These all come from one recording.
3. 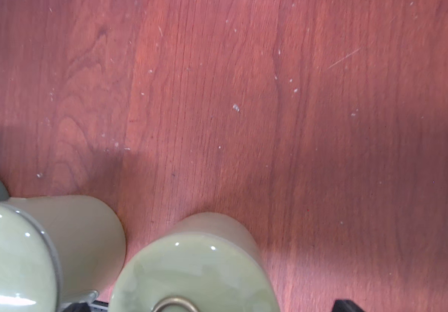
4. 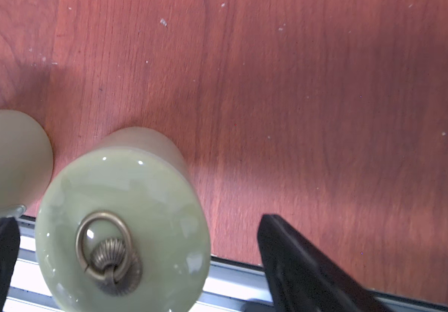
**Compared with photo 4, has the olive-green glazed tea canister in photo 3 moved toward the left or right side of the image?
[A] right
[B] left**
[A]

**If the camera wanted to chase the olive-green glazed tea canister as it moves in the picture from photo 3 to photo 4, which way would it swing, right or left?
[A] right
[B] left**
[B]

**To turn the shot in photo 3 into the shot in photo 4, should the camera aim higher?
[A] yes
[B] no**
[B]

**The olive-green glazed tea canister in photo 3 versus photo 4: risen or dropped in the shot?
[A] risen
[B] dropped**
[B]

